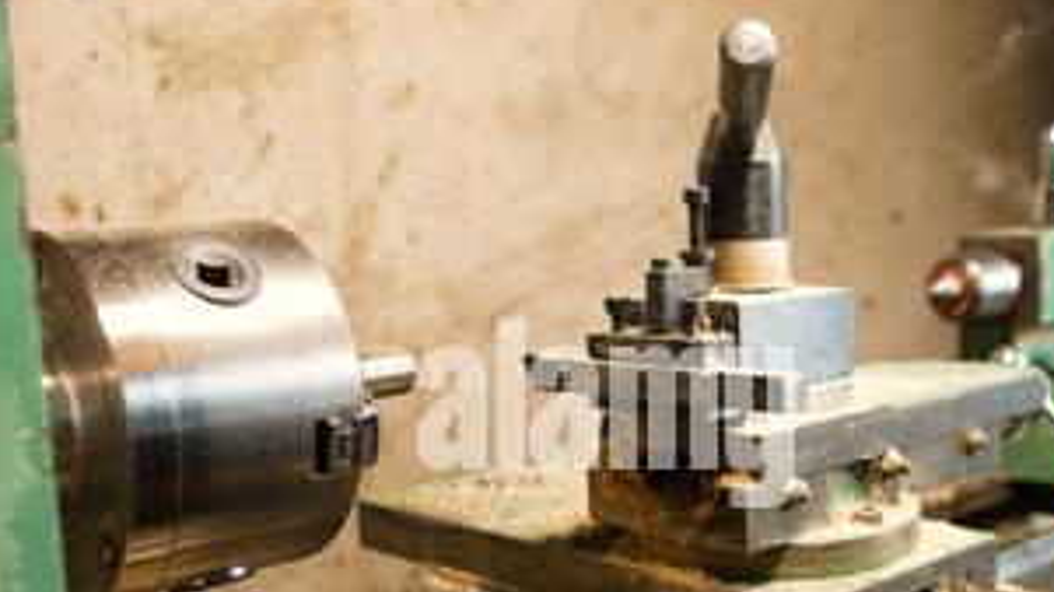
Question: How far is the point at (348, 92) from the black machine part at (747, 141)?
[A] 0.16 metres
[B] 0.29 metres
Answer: B

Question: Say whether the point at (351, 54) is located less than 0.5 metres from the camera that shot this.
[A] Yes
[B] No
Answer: B

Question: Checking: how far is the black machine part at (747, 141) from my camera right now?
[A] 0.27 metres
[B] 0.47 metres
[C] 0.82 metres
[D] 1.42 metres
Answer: C

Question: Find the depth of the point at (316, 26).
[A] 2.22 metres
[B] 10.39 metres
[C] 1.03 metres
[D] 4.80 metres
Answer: C

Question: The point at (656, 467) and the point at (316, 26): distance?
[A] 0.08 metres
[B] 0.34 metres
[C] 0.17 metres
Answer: B

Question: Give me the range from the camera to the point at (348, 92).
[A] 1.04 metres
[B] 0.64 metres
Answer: A

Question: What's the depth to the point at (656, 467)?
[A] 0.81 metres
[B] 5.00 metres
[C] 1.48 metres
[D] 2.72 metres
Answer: A

